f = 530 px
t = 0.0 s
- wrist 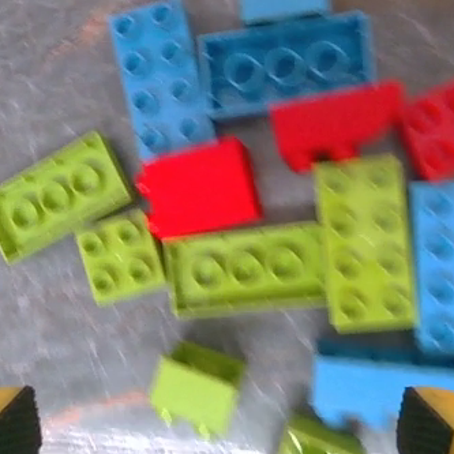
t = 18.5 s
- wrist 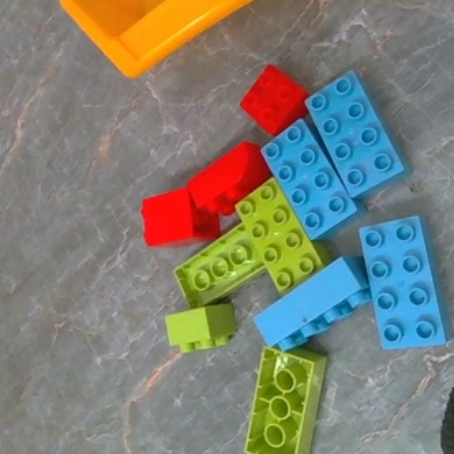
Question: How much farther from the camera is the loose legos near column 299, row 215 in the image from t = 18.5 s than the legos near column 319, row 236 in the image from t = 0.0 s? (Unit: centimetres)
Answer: 8.6 cm

